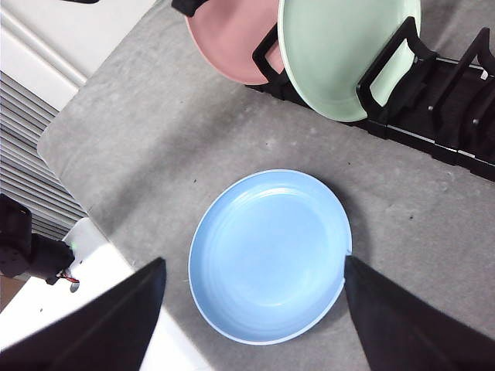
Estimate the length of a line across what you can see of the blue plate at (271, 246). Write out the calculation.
Real size ≈ 19.3 cm
Opposite edges: (249, 343), (289, 170)
Size in pixels = sqrt((289 - 249)^2 + (343 - 170)^2) = 178 px
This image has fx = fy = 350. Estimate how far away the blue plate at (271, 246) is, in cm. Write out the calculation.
Distance = focal length * real size / size in pixels = 350 * 19.3 / 178 = 37.9 cm
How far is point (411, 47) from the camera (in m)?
0.400
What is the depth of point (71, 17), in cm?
132.9
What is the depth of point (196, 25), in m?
0.463
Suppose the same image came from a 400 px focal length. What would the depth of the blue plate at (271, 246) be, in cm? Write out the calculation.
Distance = focal length * real size / size in pixels = 400 * 19.3 / 178 = 43.4 cm
